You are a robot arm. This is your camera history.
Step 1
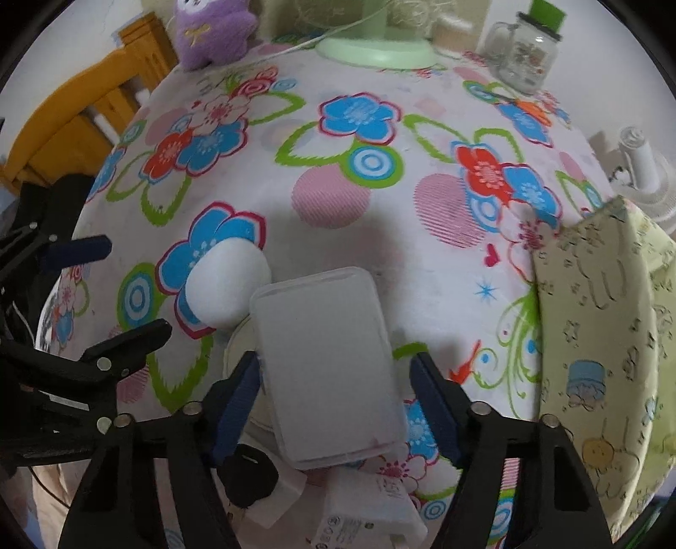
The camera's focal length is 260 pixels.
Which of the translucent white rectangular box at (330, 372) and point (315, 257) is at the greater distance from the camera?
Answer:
point (315, 257)
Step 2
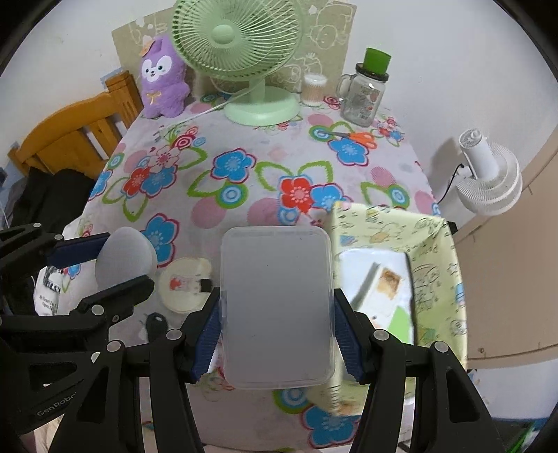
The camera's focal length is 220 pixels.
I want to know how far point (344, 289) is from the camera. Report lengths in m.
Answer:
0.252
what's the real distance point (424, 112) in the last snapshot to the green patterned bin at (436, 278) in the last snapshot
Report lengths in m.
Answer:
0.583
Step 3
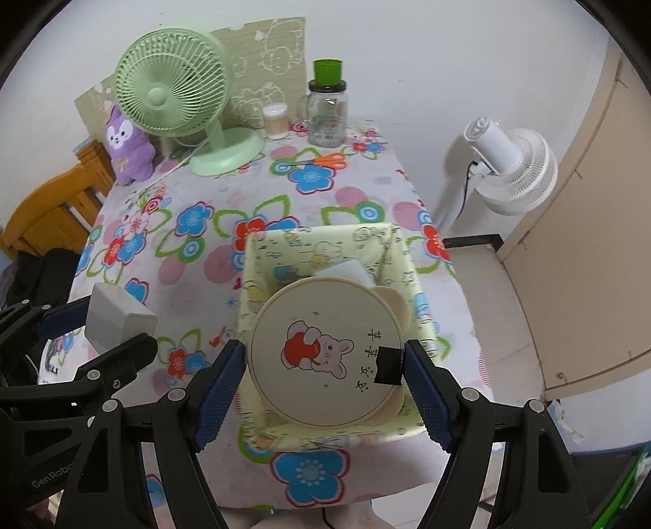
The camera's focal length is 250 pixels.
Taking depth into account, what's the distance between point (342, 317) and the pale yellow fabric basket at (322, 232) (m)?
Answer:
0.142
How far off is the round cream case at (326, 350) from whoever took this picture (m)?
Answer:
0.110
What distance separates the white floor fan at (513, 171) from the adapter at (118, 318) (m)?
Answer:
0.770
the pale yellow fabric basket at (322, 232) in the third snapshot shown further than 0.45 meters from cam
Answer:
nope
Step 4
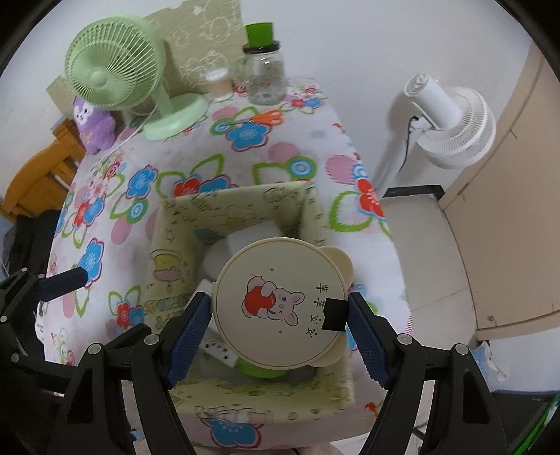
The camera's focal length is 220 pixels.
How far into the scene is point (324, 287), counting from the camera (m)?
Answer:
0.111
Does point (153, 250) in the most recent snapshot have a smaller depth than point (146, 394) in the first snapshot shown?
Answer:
nope
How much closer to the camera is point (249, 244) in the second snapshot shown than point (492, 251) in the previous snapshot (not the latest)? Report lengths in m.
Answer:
1.100
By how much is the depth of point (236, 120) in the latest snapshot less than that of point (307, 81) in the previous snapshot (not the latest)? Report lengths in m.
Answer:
0.061
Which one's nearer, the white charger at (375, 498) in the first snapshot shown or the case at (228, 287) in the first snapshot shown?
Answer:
white charger
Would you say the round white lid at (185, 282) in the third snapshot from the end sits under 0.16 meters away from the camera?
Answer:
nope
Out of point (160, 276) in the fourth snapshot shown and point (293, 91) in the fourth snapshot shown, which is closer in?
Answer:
point (160, 276) in the fourth snapshot shown
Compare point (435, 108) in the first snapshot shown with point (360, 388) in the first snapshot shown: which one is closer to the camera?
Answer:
point (360, 388) in the first snapshot shown
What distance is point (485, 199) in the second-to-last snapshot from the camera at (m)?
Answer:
0.565
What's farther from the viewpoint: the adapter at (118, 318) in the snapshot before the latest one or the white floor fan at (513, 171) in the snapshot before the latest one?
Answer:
white floor fan
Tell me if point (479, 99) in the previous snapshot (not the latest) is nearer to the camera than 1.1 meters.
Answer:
yep
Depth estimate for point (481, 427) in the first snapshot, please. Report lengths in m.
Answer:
0.062
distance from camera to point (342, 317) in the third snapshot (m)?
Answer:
0.113
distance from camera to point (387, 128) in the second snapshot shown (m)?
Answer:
0.424
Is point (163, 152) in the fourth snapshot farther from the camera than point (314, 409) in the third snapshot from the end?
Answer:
yep
